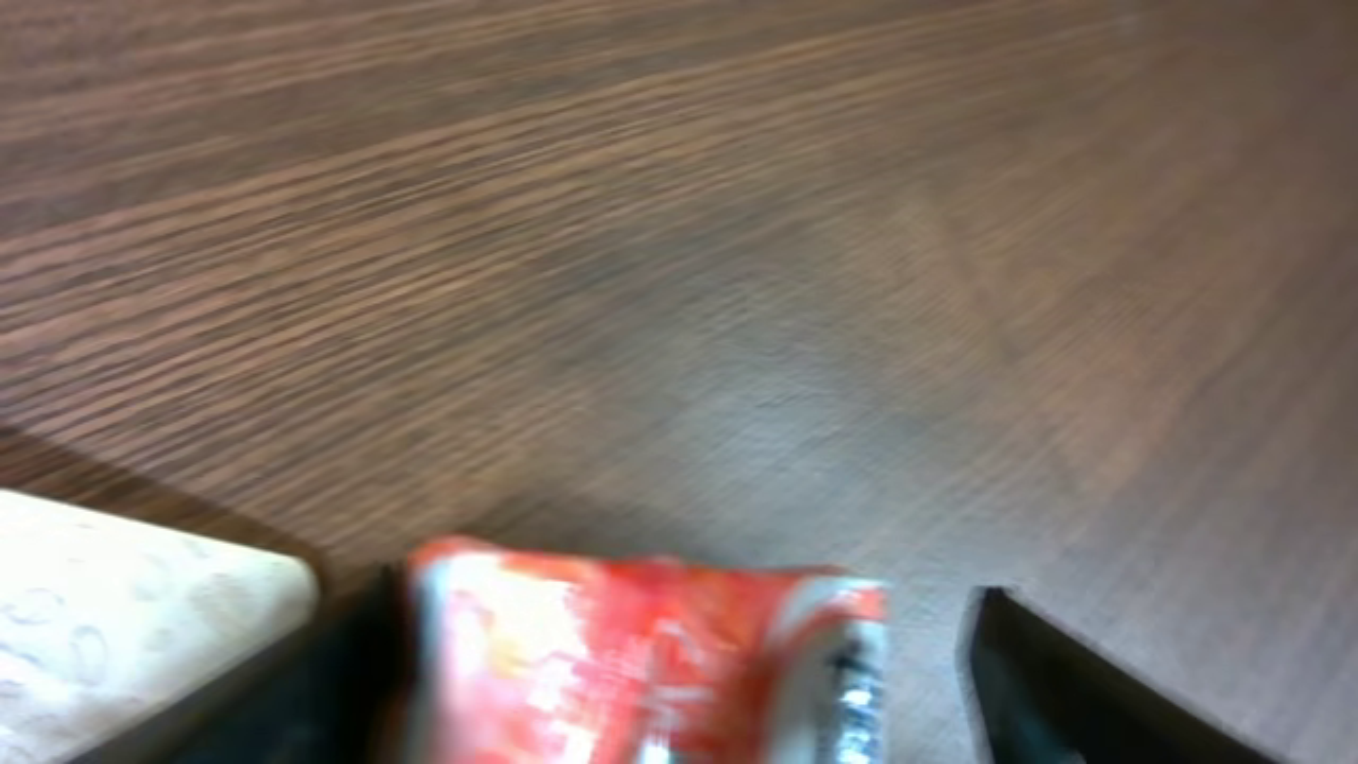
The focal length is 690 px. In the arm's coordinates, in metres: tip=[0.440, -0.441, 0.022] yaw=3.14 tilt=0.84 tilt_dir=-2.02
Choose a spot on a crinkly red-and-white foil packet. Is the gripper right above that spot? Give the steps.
Crinkly red-and-white foil packet: at (635, 650)
Where the gripper would land: (673, 627)
Gap right in the image ≈ -0.005 m
Gap up in the image ≈ -0.003 m
Image right, in the arm's axes = (cos(yaw), sin(yaw)) = (cos(3.14), sin(3.14)) = (-1.000, 0.002)
Image up, in the arm's axes = (-sin(yaw), cos(yaw)) = (-0.002, -1.000)
Move = gap right * image right + gap up * image up = -0.005 * (-1.000, 0.002) + (-0.003) * (-0.002, -1.000) = (0.005, 0.003) m
Goal = tip + move = (0.440, -0.441) + (0.005, 0.003) = (0.445, -0.438) m
Length of the move = sqrt(0.005^2 + 0.003^2) = 0.006 m
Lined up (within 0.02 m)? 0.006 < 0.02, so yes
